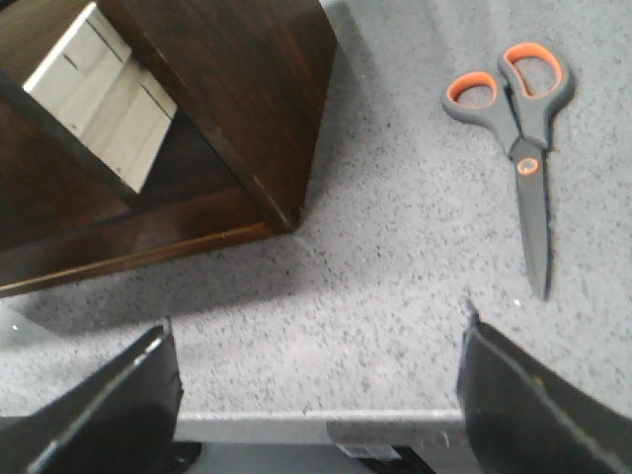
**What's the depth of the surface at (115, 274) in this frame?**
41.2 centimetres

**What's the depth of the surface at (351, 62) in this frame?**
45.9 centimetres

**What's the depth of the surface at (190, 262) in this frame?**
37.4 centimetres

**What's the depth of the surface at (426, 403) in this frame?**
22.3 centimetres

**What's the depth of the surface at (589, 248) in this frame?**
23.5 centimetres

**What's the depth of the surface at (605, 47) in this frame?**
31.5 centimetres

